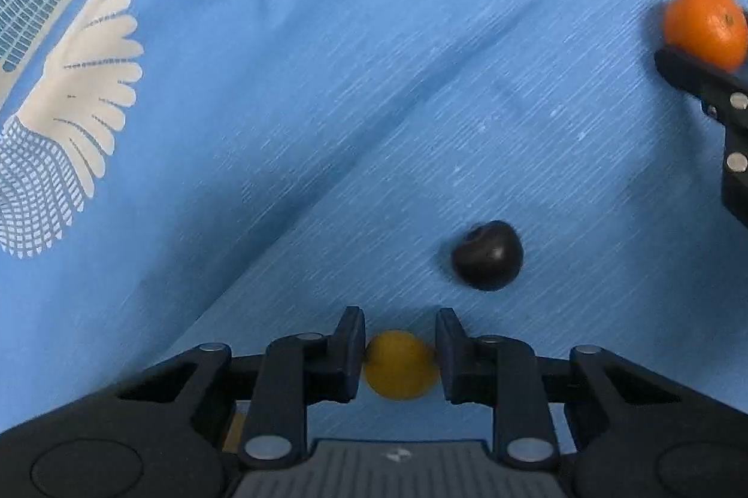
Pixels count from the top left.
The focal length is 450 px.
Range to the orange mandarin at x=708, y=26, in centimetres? I'd estimate 13cm.
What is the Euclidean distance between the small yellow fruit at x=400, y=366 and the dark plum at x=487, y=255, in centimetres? Best guess: 5cm.
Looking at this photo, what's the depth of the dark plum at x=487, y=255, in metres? About 0.15m from the camera.
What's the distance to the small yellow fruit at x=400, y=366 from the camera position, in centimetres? Maybe 15cm.
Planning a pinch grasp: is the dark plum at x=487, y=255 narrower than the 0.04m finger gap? yes
